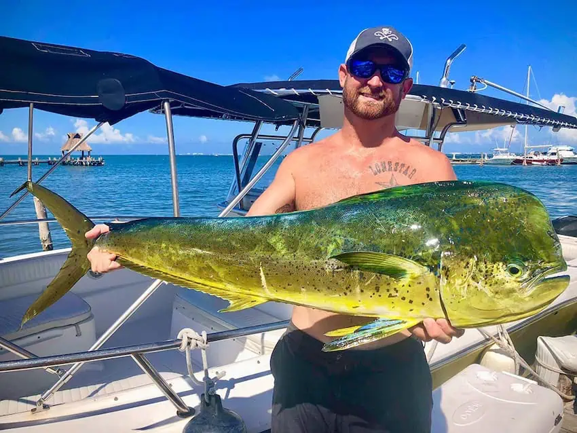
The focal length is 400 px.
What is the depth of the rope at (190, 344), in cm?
226.0
